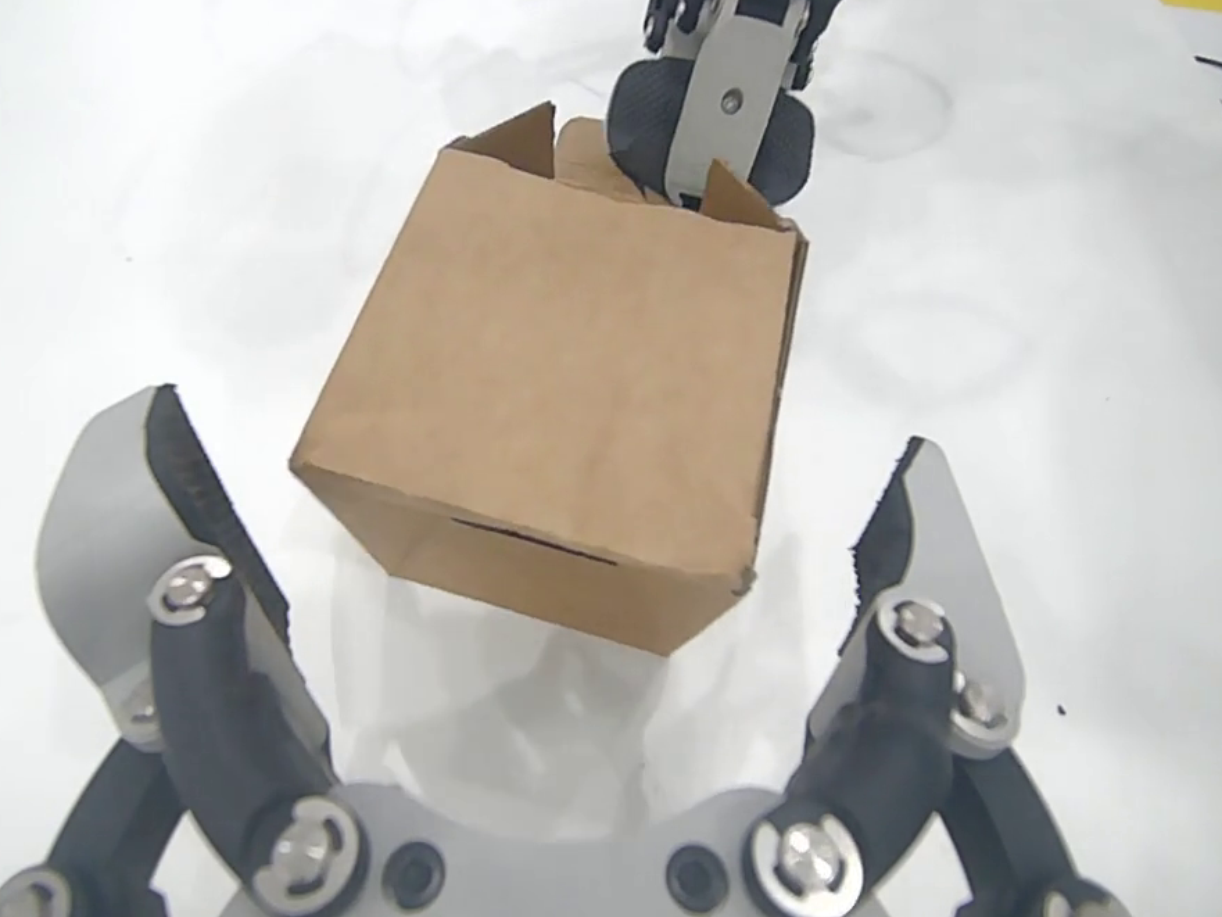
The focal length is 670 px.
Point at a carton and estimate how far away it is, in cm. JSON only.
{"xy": [559, 387], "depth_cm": 11.7}
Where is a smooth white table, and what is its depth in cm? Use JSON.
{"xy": [61, 153], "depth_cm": 25.3}
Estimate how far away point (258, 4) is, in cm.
29.7
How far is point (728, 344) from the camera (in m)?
0.121
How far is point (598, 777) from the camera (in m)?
0.164
